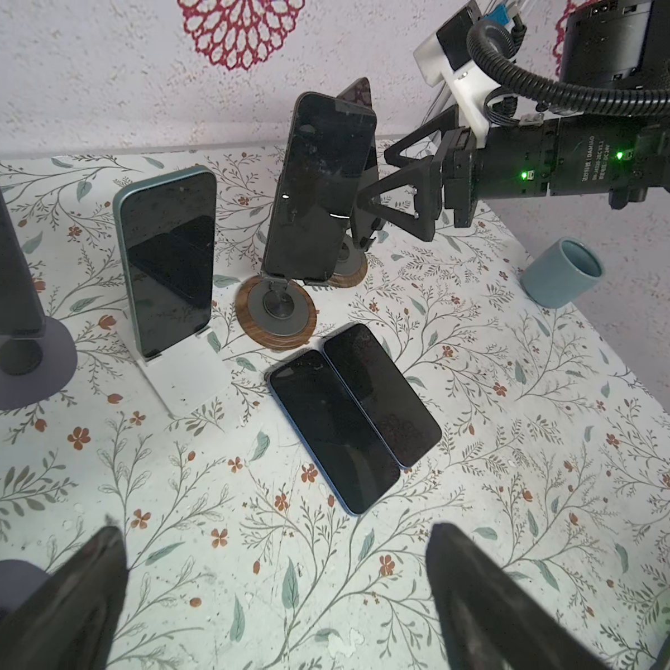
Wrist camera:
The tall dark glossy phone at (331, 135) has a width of 0.071 meters.
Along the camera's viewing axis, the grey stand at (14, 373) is 0.312 meters out.
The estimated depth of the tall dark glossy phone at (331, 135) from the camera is 0.306 meters.
